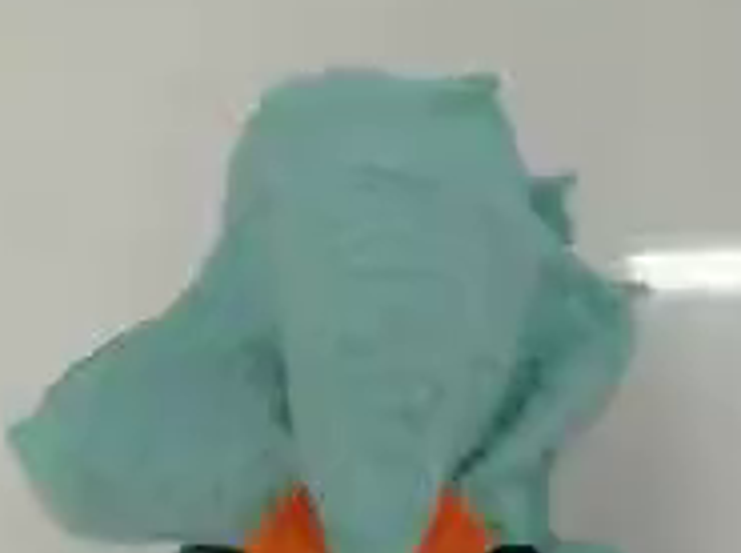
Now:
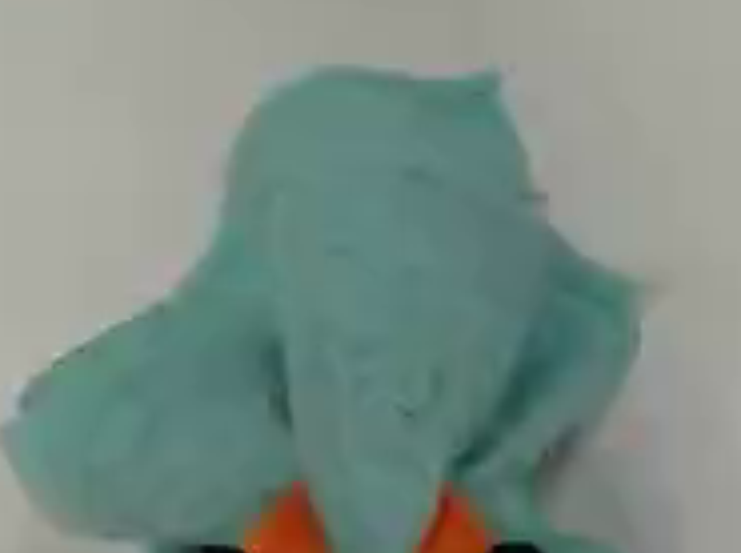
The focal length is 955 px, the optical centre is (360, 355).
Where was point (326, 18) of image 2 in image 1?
out of view
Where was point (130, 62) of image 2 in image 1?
out of view
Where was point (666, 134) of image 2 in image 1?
out of view
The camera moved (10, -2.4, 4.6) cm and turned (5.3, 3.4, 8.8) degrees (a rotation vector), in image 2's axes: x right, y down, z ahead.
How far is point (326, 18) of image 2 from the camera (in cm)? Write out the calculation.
In image 1: out of view, so can't triangulate
Estimated depth ≈ 34.5 cm
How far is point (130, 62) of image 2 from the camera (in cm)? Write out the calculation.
In image 1: out of view, so can't triangulate
Estimated depth ≈ 33.7 cm
